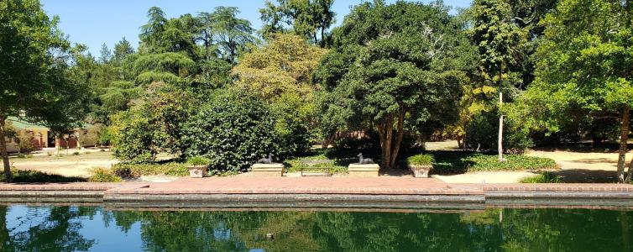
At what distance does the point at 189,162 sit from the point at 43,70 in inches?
232

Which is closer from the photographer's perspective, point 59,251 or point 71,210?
point 59,251

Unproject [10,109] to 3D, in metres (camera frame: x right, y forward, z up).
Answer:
(-10.44, 15.29, 0.56)

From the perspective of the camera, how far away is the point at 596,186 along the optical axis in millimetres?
12805

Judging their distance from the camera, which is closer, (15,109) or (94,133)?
(15,109)

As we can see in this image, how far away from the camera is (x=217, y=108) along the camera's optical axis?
1953 centimetres

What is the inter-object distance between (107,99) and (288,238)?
38754mm

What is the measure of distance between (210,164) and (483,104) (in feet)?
52.4

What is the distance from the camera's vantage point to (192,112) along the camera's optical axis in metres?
21.3

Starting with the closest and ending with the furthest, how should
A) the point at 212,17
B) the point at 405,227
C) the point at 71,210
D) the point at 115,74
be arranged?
the point at 405,227, the point at 71,210, the point at 212,17, the point at 115,74

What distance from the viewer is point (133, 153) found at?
19609 mm

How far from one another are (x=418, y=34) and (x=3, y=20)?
15176 millimetres

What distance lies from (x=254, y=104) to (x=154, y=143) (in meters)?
4.77

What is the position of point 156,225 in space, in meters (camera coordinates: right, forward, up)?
(-3.80, 10.66, -2.37)

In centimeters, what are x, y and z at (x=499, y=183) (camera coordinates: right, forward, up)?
(590, 1448, -186)

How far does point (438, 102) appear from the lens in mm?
17672

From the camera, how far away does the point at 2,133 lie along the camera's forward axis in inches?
629

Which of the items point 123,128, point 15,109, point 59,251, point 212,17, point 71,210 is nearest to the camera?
point 59,251

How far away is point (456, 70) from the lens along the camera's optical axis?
17.5 m

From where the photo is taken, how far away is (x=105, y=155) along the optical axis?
31625 mm

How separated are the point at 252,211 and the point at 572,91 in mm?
9669

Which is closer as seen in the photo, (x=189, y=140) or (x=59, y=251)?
(x=59, y=251)

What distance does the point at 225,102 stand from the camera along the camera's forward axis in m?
19.8
